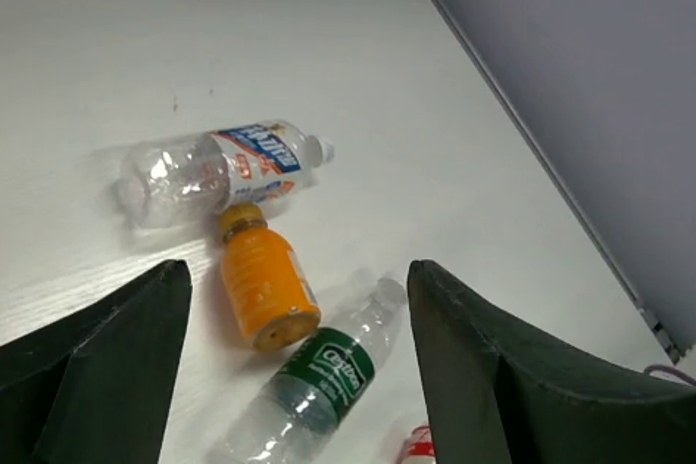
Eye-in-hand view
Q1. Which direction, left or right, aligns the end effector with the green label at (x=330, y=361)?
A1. Right.

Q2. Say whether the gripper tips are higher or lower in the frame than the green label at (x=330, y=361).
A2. Higher.

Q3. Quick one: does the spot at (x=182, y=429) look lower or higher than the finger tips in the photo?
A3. Lower.

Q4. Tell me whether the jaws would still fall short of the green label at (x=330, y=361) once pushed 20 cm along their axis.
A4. No.

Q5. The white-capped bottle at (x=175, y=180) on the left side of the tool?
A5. Yes.

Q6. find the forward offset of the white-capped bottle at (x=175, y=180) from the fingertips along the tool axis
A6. 231 mm.

